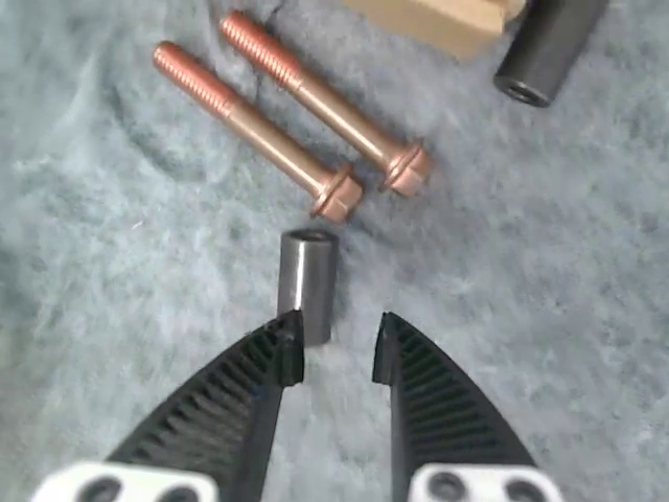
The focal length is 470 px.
Input: what depth is pixel (579,127) at
(Unit: millimetres) Tell me briefly.
Output: The camera is 143mm from pixel (579,127).
Input: Does pixel (350,441) appear deeper in the image than pixel (156,452)?
Output: Yes
Input: Based on this photo, what's the distance between the short grey metal sleeve at (306,281) and the black tubular sleeve at (550,47), in millimetres? Tell me briefly.
Output: I'd say 96mm.
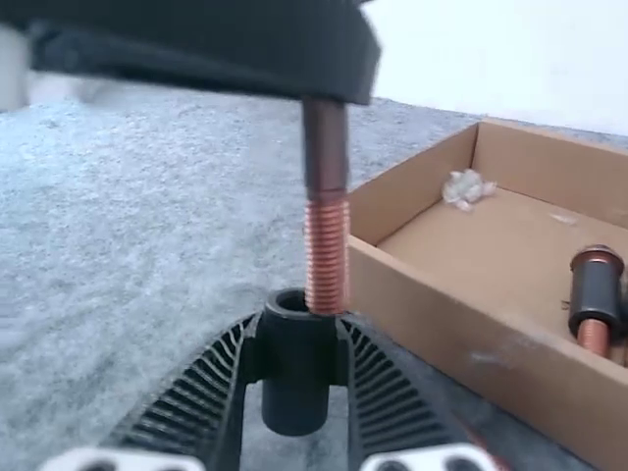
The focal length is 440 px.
Input: what depth is the black sleeve at (292,384) at
(Unit: millimetres) Tell me briefly.
Output: The camera is 116mm from the black sleeve at (292,384).
Input: Does pixel (590,238) appear deeper in the image than pixel (85,400)?
Output: Yes
Input: Based on this photo, what's the distance between pixel (462,62) and the black sleeve at (292,384), in millimetres? Tell me briefly.
Output: I'd say 380mm.
